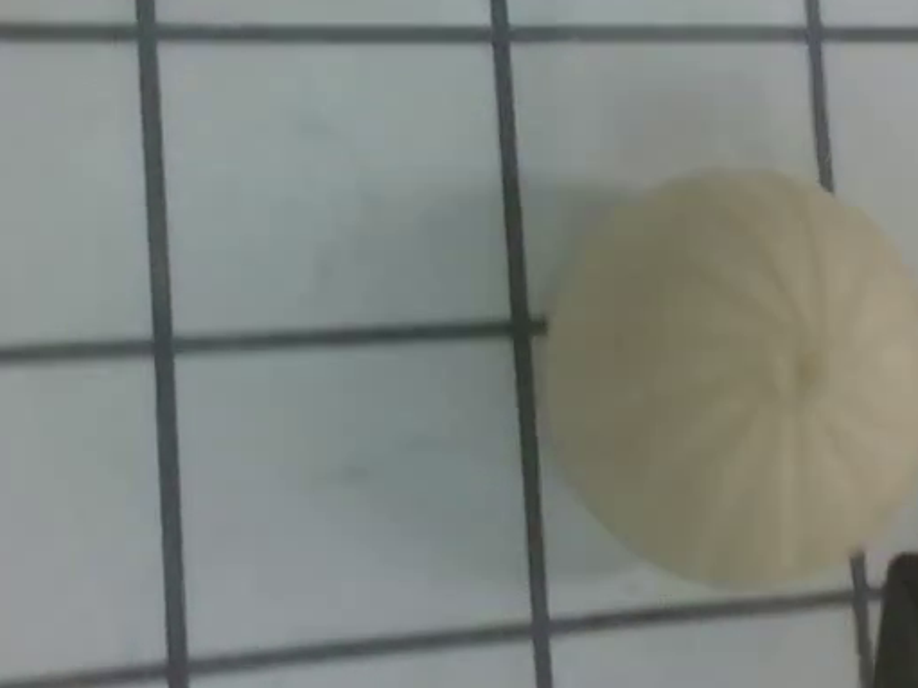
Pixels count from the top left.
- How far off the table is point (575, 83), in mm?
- 0 millimeters
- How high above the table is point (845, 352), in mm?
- 31 millimeters
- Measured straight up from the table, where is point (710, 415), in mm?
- 28 millimeters
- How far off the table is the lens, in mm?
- 215 millimeters
